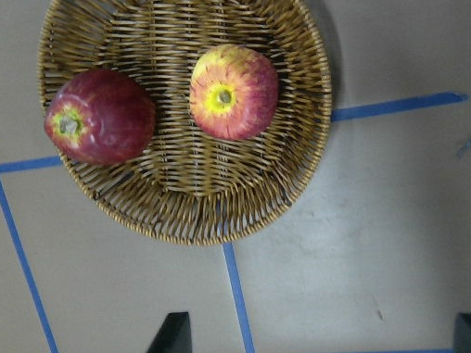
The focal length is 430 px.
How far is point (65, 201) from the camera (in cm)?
44.6
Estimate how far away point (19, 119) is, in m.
0.425
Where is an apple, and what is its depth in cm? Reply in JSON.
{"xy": [235, 83], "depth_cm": 31.5}
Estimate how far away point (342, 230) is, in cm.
40.3
